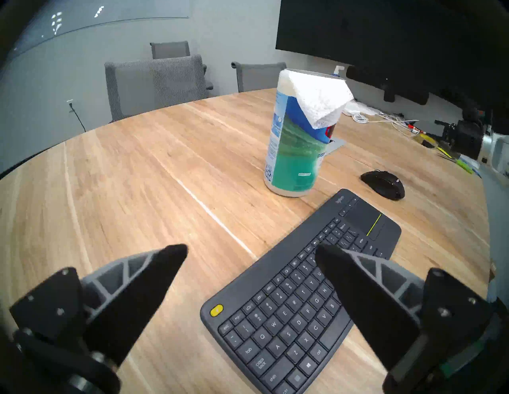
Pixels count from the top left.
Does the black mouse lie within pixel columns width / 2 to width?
yes
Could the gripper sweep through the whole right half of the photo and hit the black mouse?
yes
